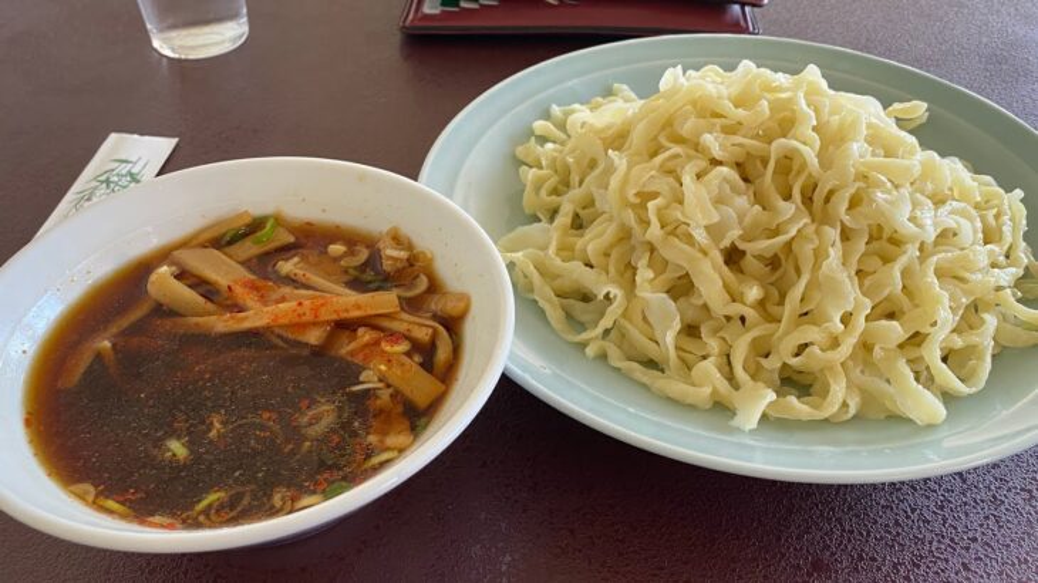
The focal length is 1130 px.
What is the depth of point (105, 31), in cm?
66.2
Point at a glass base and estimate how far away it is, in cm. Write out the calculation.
Pixel: (201, 39)
Edge pixels: (152, 46), (248, 33)
Span in the image = sqrt((248 - 152)^2 + (46 - 33)^2) = 97 px
Real span ≈ 5.4 cm
Distance = focal length * real span / span in the image = 1130 * 5.4 / 97 = 62.9 cm
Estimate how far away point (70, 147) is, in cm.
56.1
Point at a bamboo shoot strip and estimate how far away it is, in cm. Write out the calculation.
Pixel: (289, 314)
Edge pixels: (167, 326), (397, 303)
Span in the image = sqrt((397 - 167)^2 + (326 - 303)^2) = 231 px
Real span ≈ 7.7 cm
Distance = focal length * real span / span in the image = 1130 * 7.7 / 231 = 37.7 cm
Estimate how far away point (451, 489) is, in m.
0.390
